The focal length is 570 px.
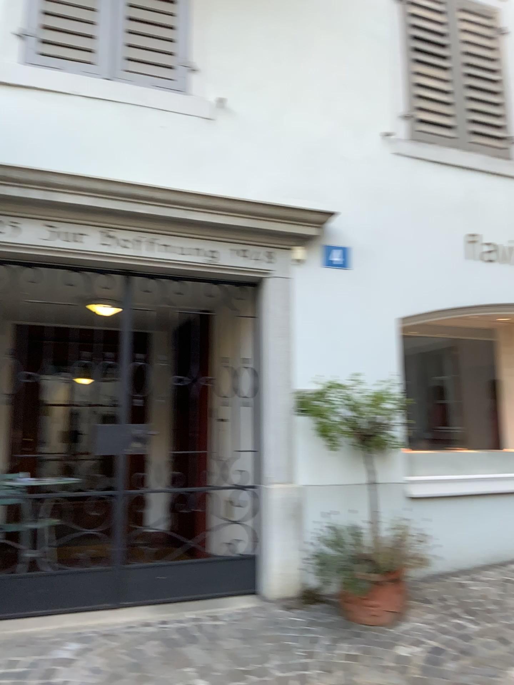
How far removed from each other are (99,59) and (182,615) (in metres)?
3.31

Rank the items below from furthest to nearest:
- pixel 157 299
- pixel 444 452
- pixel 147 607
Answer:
1. pixel 157 299
2. pixel 444 452
3. pixel 147 607

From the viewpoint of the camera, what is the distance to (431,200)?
4.12 metres

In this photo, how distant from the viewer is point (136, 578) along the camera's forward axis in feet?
10.6

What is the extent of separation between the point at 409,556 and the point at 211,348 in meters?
2.51

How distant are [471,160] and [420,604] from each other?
310 centimetres

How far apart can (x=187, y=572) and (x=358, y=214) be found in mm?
2533

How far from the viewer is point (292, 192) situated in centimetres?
377

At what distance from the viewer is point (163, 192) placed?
10.9ft

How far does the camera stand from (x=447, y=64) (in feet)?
14.4

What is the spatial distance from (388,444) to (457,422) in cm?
71

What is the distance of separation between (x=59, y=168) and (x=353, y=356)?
6.99 feet

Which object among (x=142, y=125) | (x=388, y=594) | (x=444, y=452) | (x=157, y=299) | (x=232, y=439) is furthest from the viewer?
(x=232, y=439)

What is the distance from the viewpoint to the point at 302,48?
158 inches

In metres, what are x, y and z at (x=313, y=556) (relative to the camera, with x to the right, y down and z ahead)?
(0.34, 1.31, 3.39)

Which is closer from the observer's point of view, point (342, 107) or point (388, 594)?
point (388, 594)

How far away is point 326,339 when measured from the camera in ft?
12.1

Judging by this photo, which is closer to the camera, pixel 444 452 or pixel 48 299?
pixel 444 452

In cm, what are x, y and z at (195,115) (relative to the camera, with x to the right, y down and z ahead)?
(-38, -140, 365)

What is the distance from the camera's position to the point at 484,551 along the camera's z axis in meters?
3.80

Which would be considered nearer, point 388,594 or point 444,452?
point 388,594

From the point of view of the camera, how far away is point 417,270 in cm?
399

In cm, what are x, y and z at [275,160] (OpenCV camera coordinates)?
(13, -115, 378)
